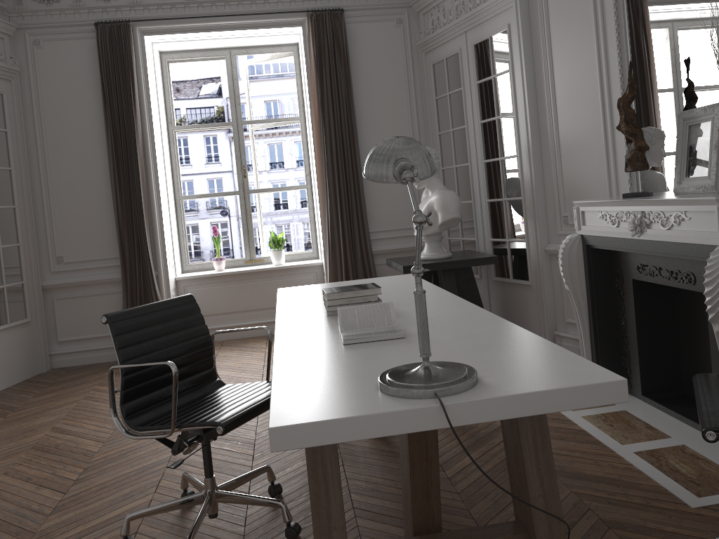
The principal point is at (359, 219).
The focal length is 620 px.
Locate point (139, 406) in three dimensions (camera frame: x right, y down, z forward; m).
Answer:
(-0.84, 0.72, 2.38)

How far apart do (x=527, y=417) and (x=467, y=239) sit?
3755mm

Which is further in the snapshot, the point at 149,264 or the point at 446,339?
the point at 149,264

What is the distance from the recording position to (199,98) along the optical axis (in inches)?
366

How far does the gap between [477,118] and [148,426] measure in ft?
12.6

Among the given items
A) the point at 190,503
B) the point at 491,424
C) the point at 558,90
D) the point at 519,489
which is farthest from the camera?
the point at 558,90

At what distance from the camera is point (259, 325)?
249 inches

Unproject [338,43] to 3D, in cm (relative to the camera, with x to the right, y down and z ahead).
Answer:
(-20, -168, 594)

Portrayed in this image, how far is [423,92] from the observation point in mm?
6032

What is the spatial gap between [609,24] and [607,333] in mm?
1939

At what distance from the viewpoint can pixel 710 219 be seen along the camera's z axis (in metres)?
2.61

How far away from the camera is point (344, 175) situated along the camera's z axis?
5910mm

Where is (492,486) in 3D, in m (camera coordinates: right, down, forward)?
(0.57, 1.14, 2.64)

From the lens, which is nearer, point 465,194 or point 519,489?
point 519,489

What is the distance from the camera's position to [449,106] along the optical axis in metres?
5.66

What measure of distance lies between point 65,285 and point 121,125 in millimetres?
1564

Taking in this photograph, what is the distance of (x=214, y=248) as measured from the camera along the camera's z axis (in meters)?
9.36

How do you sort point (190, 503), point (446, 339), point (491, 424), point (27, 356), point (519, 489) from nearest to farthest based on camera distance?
point (519, 489) → point (446, 339) → point (190, 503) → point (491, 424) → point (27, 356)

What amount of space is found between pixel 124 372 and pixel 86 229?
152 inches

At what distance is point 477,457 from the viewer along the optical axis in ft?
9.65

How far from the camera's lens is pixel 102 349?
228 inches

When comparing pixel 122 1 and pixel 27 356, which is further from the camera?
pixel 122 1

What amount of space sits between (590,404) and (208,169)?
330 inches
